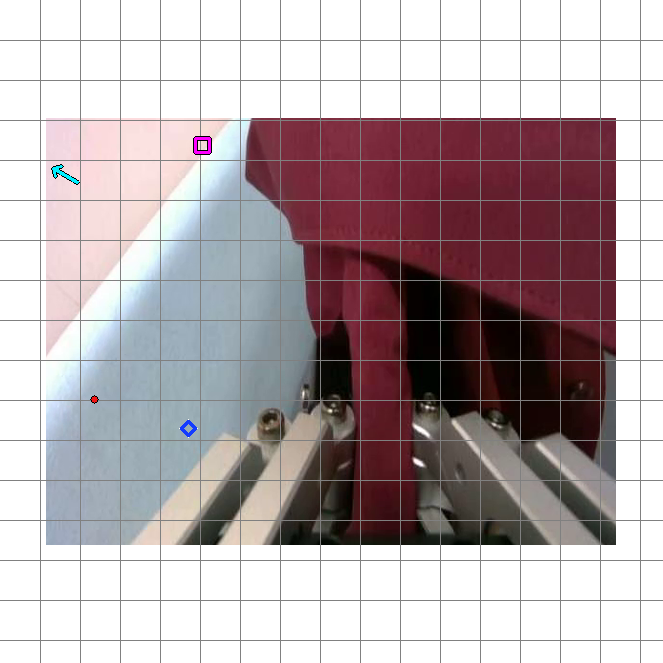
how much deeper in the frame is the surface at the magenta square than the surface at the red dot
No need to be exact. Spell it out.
Two hundred fifty-three millimetres

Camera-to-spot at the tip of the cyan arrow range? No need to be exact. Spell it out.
Four hundred forty-three millimetres

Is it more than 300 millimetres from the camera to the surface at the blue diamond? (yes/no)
Yes

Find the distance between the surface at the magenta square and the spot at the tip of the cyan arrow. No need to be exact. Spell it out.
Two hundred seventy-seven millimetres

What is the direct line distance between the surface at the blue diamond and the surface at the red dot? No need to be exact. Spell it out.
One hundred thirty-two millimetres

